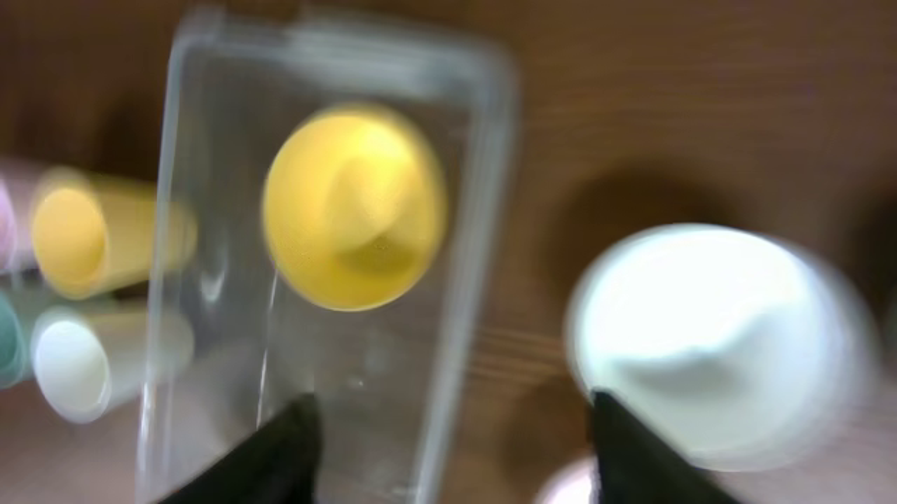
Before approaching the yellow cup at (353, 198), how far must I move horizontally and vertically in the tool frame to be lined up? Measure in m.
Left by 0.07 m, down by 0.03 m.
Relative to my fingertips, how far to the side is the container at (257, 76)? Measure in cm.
Left by 15 cm.
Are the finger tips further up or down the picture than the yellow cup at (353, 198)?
Down.
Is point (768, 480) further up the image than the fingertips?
No.
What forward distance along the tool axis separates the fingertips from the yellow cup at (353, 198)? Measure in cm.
25 cm.
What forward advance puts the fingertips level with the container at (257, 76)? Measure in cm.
31 cm.
